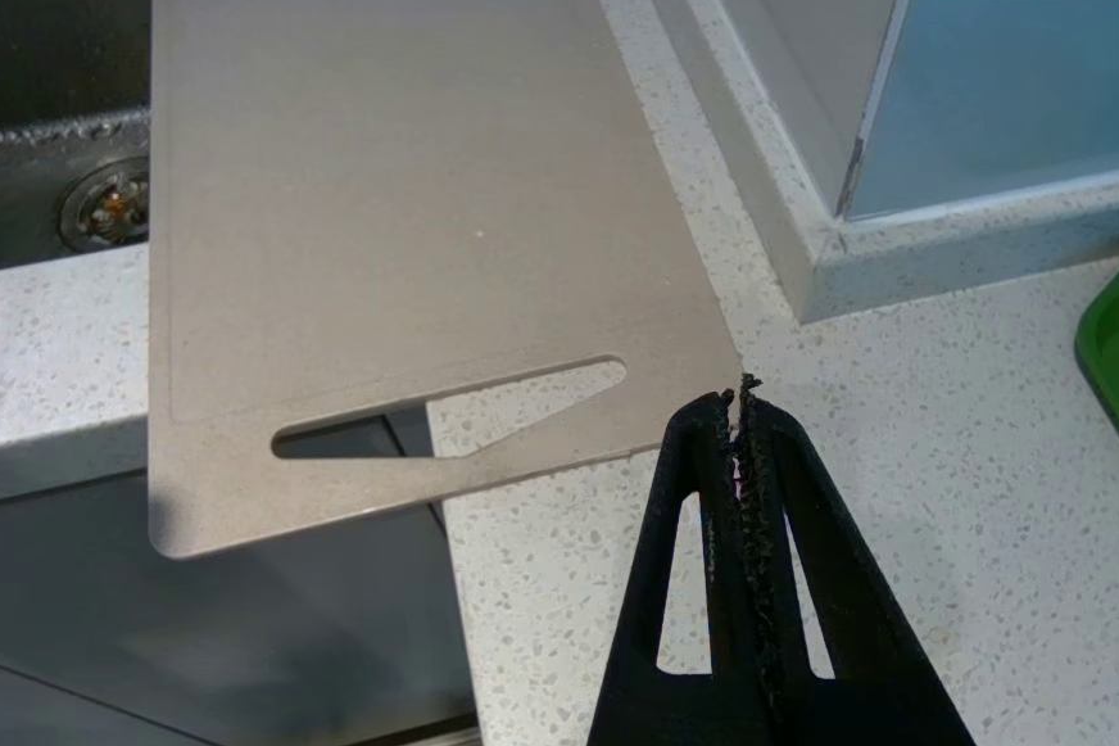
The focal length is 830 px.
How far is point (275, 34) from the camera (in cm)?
46.2
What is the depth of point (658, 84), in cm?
44.6
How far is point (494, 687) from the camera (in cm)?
30.3
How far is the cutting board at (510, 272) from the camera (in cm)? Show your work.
Actual size ≈ 26.2 cm
Opposite edges: (150, 272), (705, 272)
Size in pixels = 705 - 150 = 555 px
Distance = focal length · actual size / size in pixels = 830 · 26.2 / 555 = 39.2 cm
